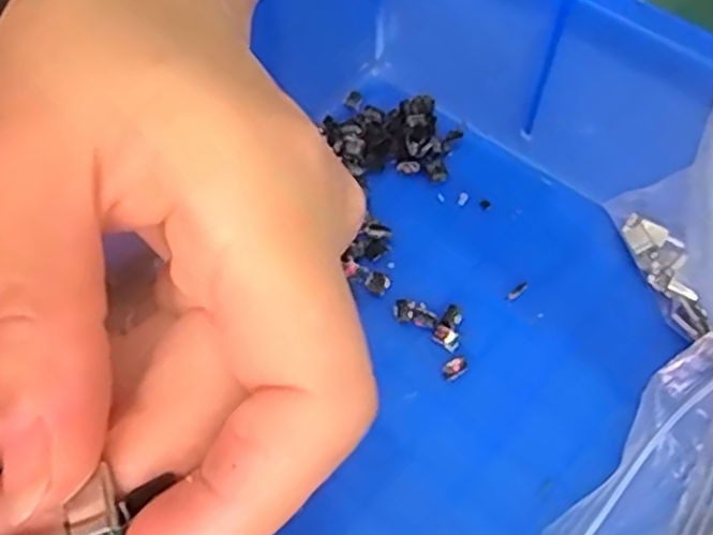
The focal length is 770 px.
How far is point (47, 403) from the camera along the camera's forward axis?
112mm

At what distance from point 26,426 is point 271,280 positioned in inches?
1.64

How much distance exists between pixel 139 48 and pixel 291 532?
14.5 cm

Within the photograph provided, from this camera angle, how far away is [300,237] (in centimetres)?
11.4

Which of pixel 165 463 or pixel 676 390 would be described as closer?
pixel 165 463

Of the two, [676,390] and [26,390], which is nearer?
[26,390]

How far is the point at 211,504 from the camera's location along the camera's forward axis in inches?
4.15

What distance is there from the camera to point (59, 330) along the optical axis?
11.5cm

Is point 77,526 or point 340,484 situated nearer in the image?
point 77,526

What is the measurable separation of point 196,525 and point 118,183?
0.05 metres

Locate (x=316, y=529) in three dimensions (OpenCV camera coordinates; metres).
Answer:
(-0.011, 0.076, 0.220)

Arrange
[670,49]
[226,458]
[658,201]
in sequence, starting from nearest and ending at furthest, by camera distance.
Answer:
1. [226,458]
2. [670,49]
3. [658,201]

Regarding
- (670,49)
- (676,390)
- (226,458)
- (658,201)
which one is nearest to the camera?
(226,458)

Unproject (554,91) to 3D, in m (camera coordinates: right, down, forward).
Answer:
(0.071, -0.063, 0.277)

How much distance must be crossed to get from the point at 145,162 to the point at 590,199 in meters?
0.21

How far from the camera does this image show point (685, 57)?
0.24 meters

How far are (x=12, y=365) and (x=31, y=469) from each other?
0.61 inches

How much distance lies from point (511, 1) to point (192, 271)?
189 mm

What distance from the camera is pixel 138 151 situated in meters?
0.12

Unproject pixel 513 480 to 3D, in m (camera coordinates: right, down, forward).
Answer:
(0.048, 0.065, 0.231)

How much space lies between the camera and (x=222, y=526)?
0.10 metres

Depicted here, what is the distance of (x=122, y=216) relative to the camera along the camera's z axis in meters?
0.13

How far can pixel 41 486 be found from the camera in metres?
0.11
